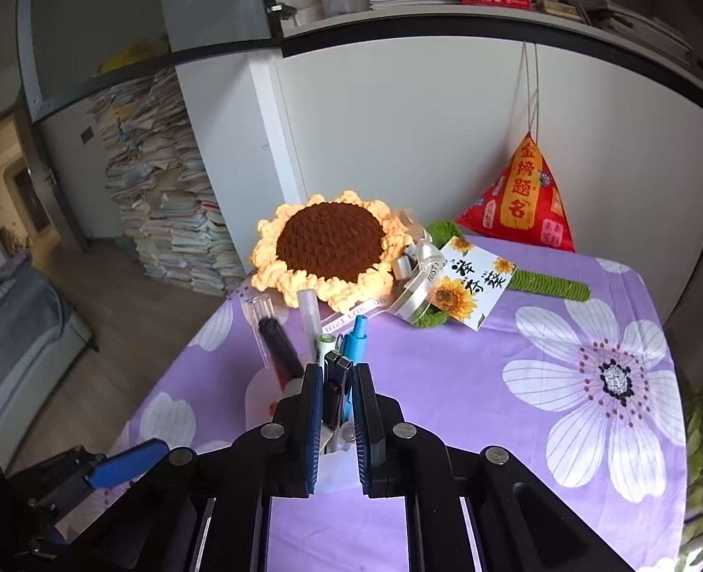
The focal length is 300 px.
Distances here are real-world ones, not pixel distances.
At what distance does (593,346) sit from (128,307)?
5.911 ft

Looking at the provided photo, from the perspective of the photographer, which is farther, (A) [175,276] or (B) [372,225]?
(A) [175,276]

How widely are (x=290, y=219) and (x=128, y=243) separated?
1715mm

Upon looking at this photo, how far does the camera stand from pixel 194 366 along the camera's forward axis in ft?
0.986

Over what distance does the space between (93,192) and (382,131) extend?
100.25 inches

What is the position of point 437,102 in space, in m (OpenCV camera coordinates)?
(0.163, -0.342, 0.475)

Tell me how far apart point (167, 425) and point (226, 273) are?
35.79 inches

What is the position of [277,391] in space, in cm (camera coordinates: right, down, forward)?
(-4.3, 6.2, 16.7)

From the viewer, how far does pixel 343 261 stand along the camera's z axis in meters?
0.325

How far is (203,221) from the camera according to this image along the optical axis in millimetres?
985

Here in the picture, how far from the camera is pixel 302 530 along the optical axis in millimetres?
167

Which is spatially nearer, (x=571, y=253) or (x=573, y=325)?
(x=573, y=325)

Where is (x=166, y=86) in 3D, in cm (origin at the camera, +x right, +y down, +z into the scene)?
(-54.5, -60.9, 63.3)

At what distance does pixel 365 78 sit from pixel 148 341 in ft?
4.149

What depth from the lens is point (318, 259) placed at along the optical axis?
1.067ft

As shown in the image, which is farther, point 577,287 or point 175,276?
point 175,276

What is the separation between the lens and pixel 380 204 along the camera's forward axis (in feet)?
1.341

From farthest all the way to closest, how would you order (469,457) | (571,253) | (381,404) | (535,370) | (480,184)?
(480,184)
(571,253)
(535,370)
(381,404)
(469,457)

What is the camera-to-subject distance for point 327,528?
0.550 ft

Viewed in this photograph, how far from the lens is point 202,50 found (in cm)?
33.2

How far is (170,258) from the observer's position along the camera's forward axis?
1237 mm

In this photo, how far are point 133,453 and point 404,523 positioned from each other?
188 millimetres

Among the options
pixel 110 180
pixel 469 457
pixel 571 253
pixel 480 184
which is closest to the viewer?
pixel 469 457
